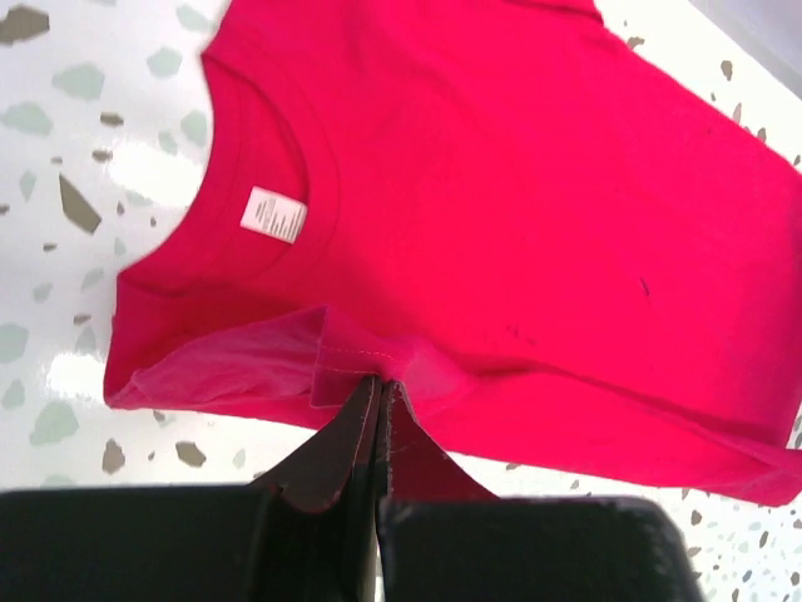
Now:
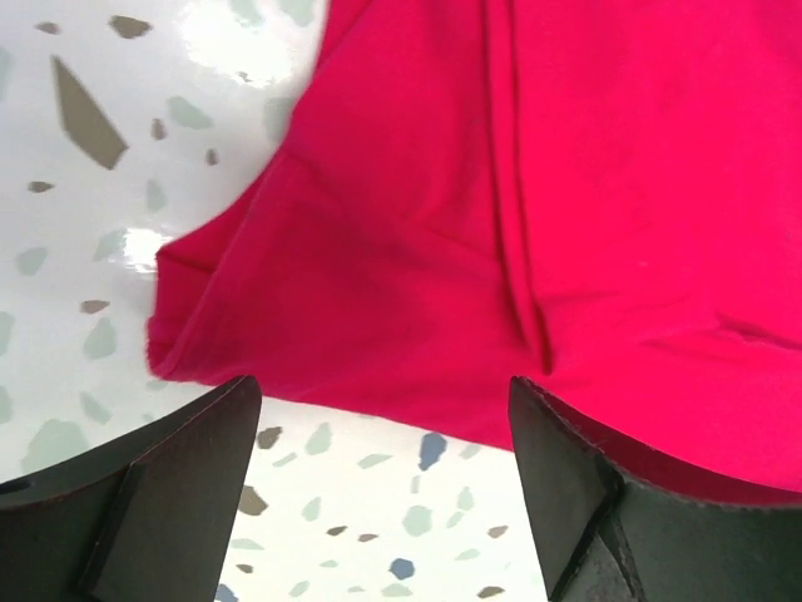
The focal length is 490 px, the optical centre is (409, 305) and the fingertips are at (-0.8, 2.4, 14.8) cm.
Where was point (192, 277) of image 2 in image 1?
[141, 297]
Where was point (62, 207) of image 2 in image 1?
[61, 258]
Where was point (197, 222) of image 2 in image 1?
[142, 255]
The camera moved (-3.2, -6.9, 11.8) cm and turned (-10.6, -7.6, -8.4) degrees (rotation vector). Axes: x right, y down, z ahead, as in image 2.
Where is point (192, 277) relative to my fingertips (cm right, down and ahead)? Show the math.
Match in image 1: (141, 297)
Lens distortion: small
Without the rotation = (141, 297) rotated by (10.6, 7.6, 8.4) degrees = (225, 175)
Disparity in y = 175 - 277 = -102 px
Pixels from centre = 175 - 305 = -130 px
Depth = (focal length · move down - pixels from centre · move ahead) / disparity = (490 · (-6.9) - (-130) · 11.8) / (-102) = (-3381 - (-1534)) / (-102) = -1847 / (-102) = 18.1 cm
Right of the camera = (x - centre x) · depth / focal length = (192 - 409) · 18.1 / 490 = -8.0 cm
Down from the camera = (y - centre y) · depth / focal length = (277 - 305) · 18.1 / 490 = -1.0 cm
From the fingertips = (right, down, depth) - fingertips = (-8.0, -1.0, 18.1) - (-0.8, 2.4, 14.8) = (-7.2, -3.4, 3.3) cm
If I closed now, would that point be between the fingertips? no
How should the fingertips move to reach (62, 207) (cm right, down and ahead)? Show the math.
Match in image 1: (61, 258)
Lens distortion: small
Without the rotation = (61, 258) rotated by (10.6, 7.6, 8.4) degrees = (155, 127)
Disparity in x = 155 - 62 = 93 px
Pixels from centre = 155 - 409 = -254 px
Depth = (focal length · move right - pixels from centre · move ahead) / disparity = (490 · (-3.2) - (-254) · 11.8) / 93 = (-1568 - (-2997.2)) / 93 = 1429.2 / 93 = 15.4 cm
Right of the camera ≈ -11.1 cm
Down from the camera ≈ -3.1 cm
From the fingertips = (right, down, depth) - fingertips = (-11.1, -3.1, 15.4) - (-0.8, 2.4, 14.8) = (-10.3, -5.5, 0.6) cm
If I closed now, would that point be between the fingertips? no
